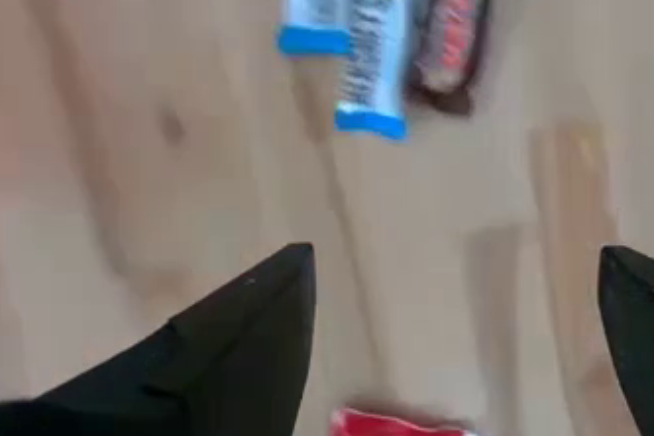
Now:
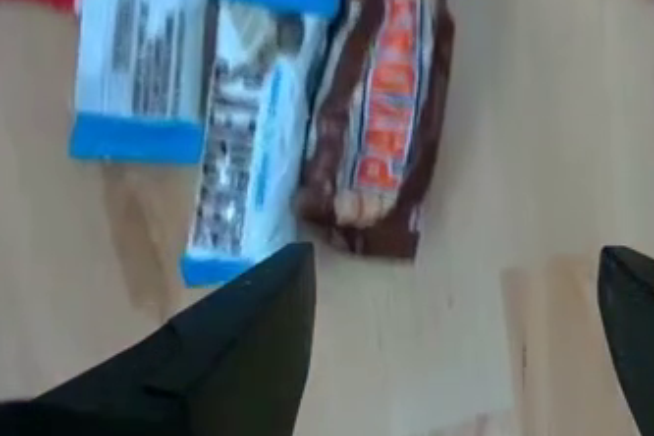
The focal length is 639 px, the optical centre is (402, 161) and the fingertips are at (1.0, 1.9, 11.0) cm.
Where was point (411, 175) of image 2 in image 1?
[468, 62]
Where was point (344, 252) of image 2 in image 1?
[432, 108]
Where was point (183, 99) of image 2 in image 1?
[339, 17]
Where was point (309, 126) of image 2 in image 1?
[412, 31]
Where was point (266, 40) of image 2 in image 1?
out of view
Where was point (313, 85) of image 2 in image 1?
[412, 9]
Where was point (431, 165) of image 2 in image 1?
[481, 55]
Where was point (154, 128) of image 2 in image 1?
[323, 33]
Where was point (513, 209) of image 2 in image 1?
[533, 88]
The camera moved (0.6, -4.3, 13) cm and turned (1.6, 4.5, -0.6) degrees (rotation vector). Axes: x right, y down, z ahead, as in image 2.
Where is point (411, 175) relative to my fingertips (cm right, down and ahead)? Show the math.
Same point in image 1: (468, 62)
Lens distortion: small
With the camera's turn undone = (468, 62) rotated by (-1.6, -4.5, 0.6) degrees = (418, 81)
Parallax in y = 81 − 175 = -94 px
Pixels from centre = 81 − 161 = -80 px
Depth = (focal length × move down − pixels from centre × move ahead) ÷ parallax = (639 × (-4.3) − (-80) × 13) ÷ (-94) = (-2747.7 − (-1040)) ÷ (-94) = -1707.7 ÷ (-94) = 18.2 cm
Right of the camera = (x − centre x) × depth ÷ focal length = (411 − 402) × 18.2 ÷ 639 = 0.3 cm
Down from the camera = (y − centre y) × depth ÷ focal length = (175 − 161) × 18.2 ÷ 639 = 0.4 cm
From the fingertips = (right, down, depth) − fingertips = (0.3, 0.4, 18.2) − (1.0, 1.9, 11.0) = (-0.7, -1.5, 7.2) cm
Between the fingers? no
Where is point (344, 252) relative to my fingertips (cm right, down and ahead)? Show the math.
Same point in image 1: (432, 108)
Lens distortion: small
With the camera's turn undone = (432, 108) rotated by (-1.6, -4.5, 0.6) degrees = (382, 126)
Parallax in y = 126 − 252 = -126 px
Pixels from centre = 126 − 161 = -35 px
Depth = (focal length × move down − pixels from centre × move ahead) ÷ parallax = (639 × (-4.3) − (-35) × 13) ÷ (-126) = (-2747.7 − (-455)) ÷ (-126) = -2292.7 ÷ (-126) = 18.2 cm
Right of the camera = (x − centre x) × depth ÷ focal length = (344 − 402) × 18.2 ÷ 639 = -1.7 cm
Down from the camera = (y − centre y) × depth ÷ focal length = (252 − 161) × 18.2 ÷ 639 = 2.6 cm
From the fingertips = (right, down, depth) − fingertips = (-1.7, 2.6, 18.2) − (1.0, 1.9, 11.0) = (-2.7, 0.7, 7.2) cm
Between the fingers? no
